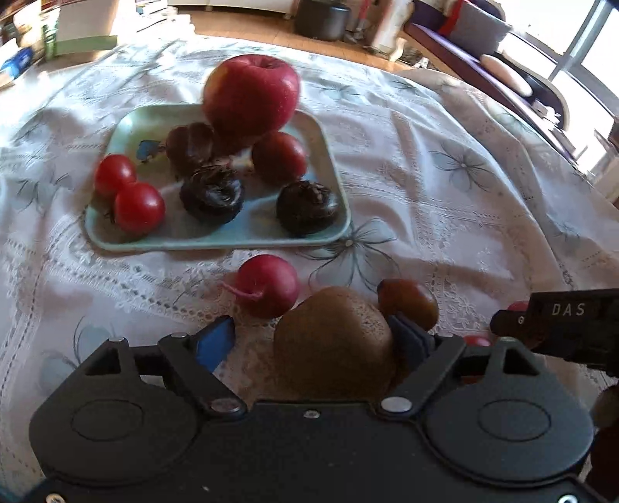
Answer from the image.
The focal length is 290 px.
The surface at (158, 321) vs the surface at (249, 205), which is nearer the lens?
The surface at (158, 321)

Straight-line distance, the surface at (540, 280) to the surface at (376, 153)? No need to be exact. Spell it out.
Twenty centimetres

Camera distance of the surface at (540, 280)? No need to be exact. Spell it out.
Twenty-one centimetres

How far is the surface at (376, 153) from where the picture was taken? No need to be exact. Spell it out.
Twenty-five centimetres

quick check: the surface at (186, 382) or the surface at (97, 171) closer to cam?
The surface at (186, 382)

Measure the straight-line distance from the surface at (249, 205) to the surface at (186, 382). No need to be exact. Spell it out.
Fourteen centimetres

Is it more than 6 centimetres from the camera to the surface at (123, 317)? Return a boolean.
True

